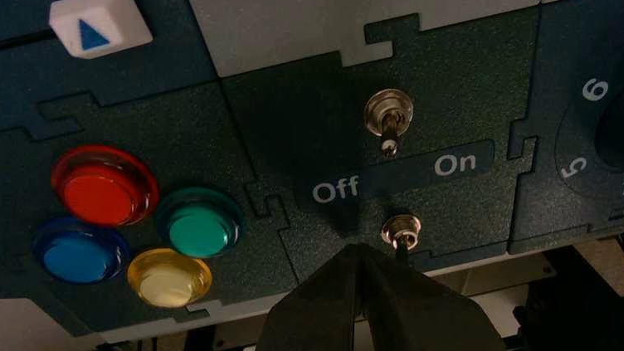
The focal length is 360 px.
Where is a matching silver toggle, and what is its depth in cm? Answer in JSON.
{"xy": [389, 114], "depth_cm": 11.7}
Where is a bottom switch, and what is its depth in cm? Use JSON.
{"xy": [402, 231], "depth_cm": 14.7}
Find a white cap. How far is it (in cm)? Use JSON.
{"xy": [100, 25], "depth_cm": 8.7}
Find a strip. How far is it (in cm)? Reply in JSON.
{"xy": [395, 175], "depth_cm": 13.8}
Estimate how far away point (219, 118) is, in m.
0.116
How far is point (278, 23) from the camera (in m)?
0.103
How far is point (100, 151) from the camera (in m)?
0.116
